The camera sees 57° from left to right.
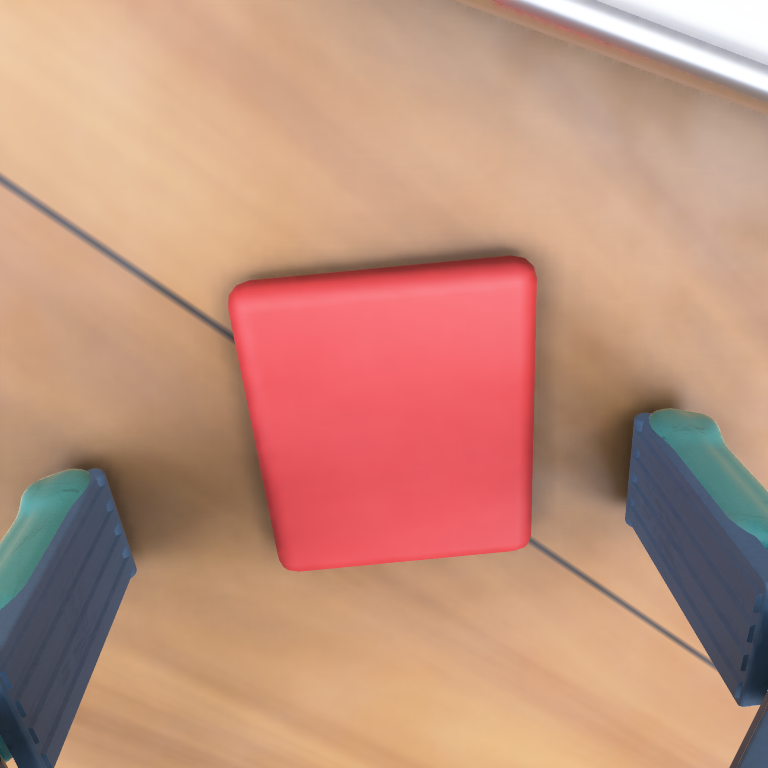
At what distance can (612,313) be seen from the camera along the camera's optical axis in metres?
0.123

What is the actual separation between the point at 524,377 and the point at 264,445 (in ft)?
0.151

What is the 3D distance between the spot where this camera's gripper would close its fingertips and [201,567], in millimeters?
41

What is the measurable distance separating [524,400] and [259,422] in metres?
0.045

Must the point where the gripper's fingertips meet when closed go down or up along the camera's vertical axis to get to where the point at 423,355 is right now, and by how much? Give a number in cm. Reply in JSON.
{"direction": "up", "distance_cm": 2.5}

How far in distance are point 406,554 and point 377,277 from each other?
55 millimetres

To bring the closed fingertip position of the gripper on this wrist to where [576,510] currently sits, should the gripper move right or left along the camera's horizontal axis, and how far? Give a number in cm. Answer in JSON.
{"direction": "right", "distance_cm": 4.0}

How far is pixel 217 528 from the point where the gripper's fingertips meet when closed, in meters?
0.033

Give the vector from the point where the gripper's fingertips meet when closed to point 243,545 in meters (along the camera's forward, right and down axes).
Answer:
(0.008, -0.027, 0.012)

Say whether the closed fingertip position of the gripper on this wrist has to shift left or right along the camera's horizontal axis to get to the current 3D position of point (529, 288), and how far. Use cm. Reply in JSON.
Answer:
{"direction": "right", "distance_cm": 2.5}

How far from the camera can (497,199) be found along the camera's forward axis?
11.2cm

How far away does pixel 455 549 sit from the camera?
136 millimetres

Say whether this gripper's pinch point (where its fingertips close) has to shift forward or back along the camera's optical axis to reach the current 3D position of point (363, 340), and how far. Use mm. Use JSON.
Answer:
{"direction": "back", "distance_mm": 21}

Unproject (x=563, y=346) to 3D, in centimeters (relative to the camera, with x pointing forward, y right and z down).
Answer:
(12.5, 3.2, -0.7)

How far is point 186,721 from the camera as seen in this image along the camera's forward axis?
0.549 feet

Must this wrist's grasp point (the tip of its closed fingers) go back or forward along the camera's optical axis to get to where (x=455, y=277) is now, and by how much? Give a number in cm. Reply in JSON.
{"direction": "back", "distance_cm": 2.4}

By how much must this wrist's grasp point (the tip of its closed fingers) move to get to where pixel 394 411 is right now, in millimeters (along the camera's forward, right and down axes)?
(-14, 3, -16)

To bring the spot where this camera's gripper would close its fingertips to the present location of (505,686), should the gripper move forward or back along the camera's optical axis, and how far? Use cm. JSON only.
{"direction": "forward", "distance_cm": 3.2}

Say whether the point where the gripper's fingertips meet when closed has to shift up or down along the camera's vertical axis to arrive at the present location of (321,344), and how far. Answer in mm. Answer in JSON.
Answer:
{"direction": "up", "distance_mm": 27}

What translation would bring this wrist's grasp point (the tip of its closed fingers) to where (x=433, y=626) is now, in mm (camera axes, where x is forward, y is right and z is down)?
(22, 13, 33)
